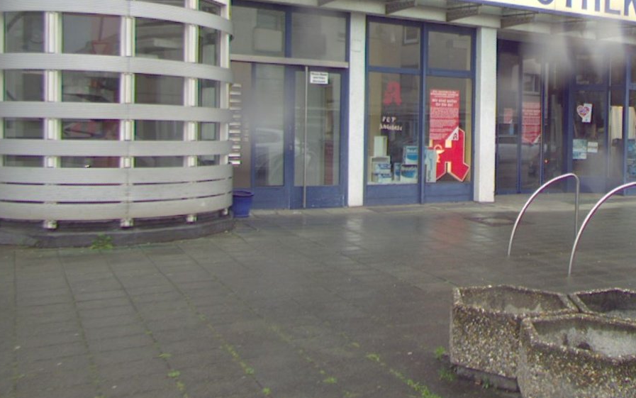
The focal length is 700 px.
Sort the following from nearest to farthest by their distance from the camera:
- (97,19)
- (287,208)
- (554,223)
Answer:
(97,19)
(554,223)
(287,208)

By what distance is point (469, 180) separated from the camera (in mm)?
12293

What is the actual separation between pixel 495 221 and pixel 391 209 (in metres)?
1.75

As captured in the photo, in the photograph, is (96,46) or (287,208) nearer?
(96,46)

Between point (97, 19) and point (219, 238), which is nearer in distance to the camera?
point (219, 238)

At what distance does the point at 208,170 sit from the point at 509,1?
6.41 m

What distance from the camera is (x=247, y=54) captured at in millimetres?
12169

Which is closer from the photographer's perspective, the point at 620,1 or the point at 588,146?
the point at 620,1

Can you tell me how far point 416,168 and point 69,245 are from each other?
5.99 meters

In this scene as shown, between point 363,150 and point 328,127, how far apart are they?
135 cm

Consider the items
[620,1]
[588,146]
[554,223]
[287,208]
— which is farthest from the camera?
[588,146]

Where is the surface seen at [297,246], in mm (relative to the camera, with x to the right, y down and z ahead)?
(-196, 491, 7843)

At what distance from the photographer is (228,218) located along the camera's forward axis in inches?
351

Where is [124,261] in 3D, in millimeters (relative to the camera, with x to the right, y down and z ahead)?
(-1963, 606, 7849)

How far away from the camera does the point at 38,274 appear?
673cm

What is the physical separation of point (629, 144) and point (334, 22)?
22.1 ft

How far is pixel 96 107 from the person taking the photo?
7.82 m

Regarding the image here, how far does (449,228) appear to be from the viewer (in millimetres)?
9371

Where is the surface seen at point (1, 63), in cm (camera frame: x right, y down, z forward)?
(-325, -138, 794)

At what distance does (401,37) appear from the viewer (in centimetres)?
1402

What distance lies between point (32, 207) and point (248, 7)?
4591 millimetres

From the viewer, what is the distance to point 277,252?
7574 mm

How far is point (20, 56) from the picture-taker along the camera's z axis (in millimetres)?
7839
